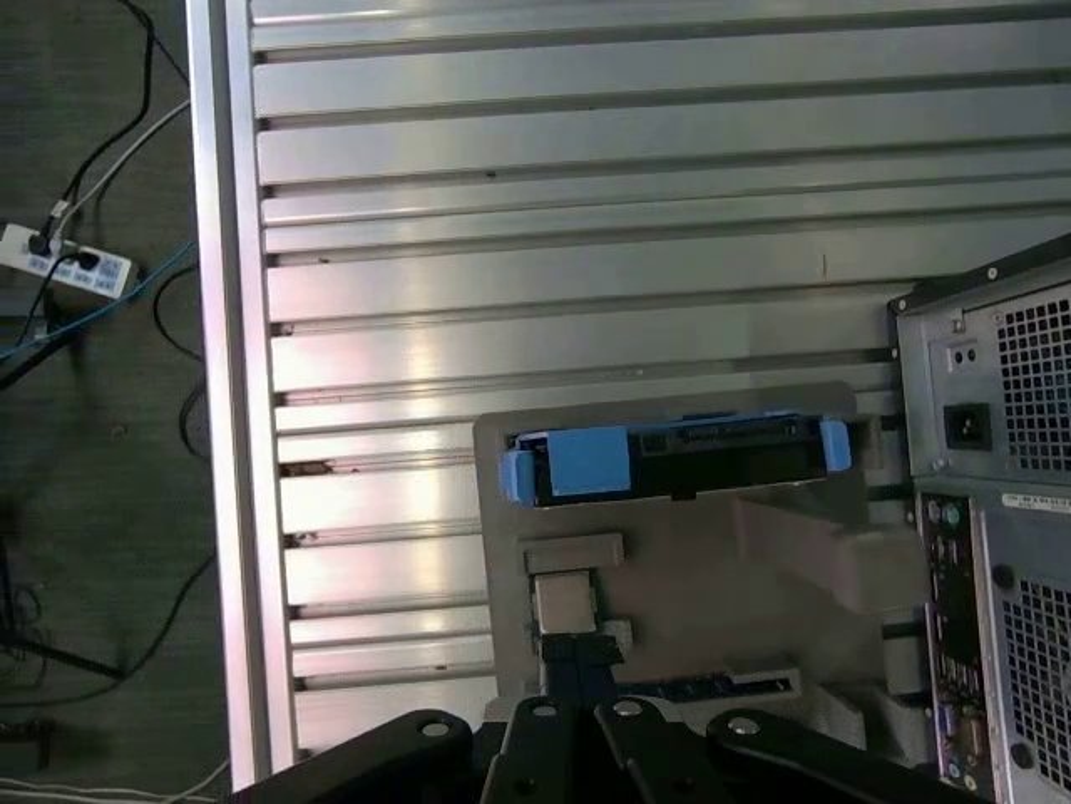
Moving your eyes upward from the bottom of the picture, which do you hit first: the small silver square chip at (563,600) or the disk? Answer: The small silver square chip
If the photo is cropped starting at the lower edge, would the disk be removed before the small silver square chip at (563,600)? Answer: No
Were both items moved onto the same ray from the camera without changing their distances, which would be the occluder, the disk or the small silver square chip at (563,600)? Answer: The disk
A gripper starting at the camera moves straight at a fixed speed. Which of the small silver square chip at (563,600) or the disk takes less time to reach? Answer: The disk
